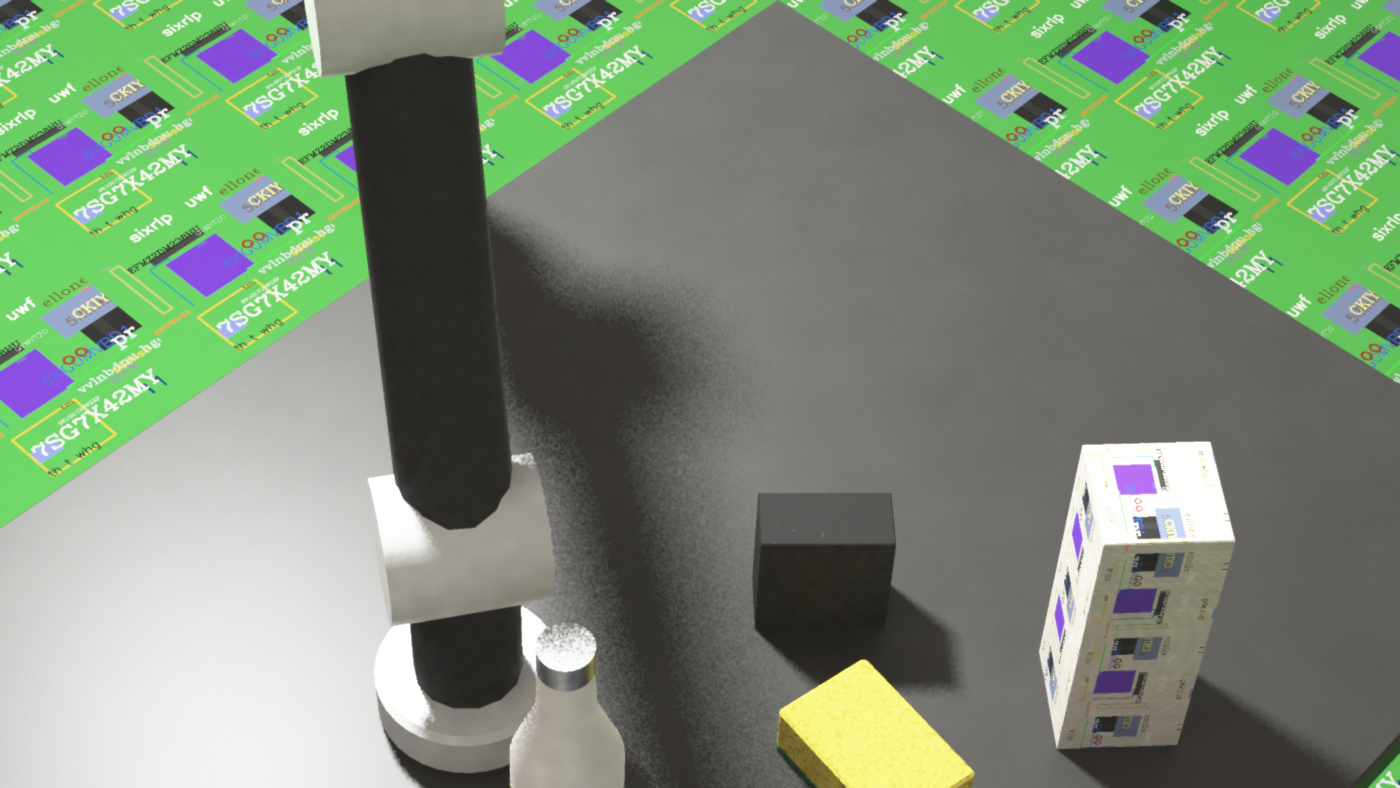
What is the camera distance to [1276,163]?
3266 mm

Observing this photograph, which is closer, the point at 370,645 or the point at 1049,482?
the point at 370,645

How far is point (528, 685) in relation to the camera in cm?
153.0

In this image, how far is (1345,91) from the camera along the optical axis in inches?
132.26

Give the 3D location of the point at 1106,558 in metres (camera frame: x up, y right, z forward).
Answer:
(-0.088, 0.218, 1.419)

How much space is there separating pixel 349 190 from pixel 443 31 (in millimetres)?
1943

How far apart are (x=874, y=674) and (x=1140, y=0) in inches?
82.69

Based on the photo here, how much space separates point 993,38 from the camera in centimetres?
340.8

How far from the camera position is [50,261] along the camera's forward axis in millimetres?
3091

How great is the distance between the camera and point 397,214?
1.321 metres

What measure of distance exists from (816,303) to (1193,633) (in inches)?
16.50

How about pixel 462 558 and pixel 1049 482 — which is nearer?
pixel 462 558

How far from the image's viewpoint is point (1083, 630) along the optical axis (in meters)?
1.468

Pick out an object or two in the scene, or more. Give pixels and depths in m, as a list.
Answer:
- box [1134,593]: 1.444 m

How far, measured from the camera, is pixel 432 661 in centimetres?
149.2

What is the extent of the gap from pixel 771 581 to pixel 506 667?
0.171 meters

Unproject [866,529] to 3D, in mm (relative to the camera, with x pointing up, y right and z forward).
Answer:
(-80, 98, 1554)

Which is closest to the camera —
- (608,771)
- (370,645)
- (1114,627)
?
(608,771)
